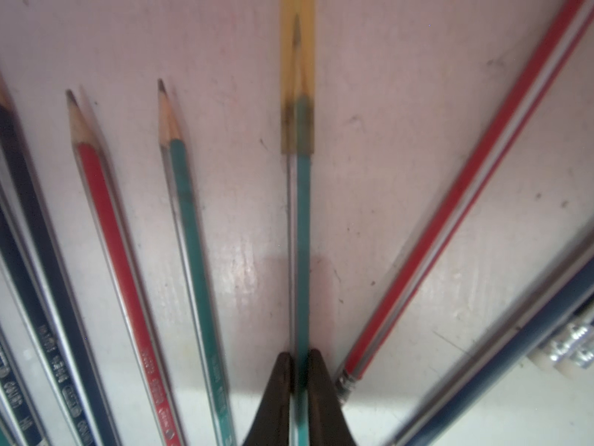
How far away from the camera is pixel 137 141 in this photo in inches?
3.24

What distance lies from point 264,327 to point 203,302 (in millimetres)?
24

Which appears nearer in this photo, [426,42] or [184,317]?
[426,42]

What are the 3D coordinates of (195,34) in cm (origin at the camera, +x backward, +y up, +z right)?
(-7.2, 5.1, -2.9)

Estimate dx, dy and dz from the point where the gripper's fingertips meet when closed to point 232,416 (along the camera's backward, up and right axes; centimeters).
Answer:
(-1.2, -2.7, -3.0)

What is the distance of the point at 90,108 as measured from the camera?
8.1 centimetres

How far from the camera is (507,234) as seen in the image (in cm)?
7.7

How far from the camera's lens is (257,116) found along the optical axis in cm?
7.6

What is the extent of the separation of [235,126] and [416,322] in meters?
0.09

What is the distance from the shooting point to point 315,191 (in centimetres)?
8.0

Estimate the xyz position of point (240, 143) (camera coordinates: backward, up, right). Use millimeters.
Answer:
(-79, 23, -18)

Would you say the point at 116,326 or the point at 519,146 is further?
the point at 116,326

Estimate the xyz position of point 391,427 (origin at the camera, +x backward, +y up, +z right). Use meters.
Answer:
(-0.100, -0.077, 0.038)

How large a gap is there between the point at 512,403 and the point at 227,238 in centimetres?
11.9

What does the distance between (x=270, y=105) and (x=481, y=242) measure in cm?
7.7

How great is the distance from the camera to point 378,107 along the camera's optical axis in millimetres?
72

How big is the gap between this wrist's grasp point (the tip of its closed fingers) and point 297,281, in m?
0.03

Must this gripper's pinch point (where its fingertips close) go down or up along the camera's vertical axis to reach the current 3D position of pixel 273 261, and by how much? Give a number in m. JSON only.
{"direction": "up", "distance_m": 0.038}

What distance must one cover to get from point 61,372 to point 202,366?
0.209ft

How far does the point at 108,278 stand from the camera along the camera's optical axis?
0.319ft

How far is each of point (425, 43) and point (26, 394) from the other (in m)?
0.21

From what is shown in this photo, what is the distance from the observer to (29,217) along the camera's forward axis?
0.09m

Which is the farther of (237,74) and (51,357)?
(51,357)

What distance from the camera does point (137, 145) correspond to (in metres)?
0.08

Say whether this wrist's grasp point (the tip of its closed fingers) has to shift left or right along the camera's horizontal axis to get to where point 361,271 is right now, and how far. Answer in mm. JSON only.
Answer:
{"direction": "right", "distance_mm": 19}
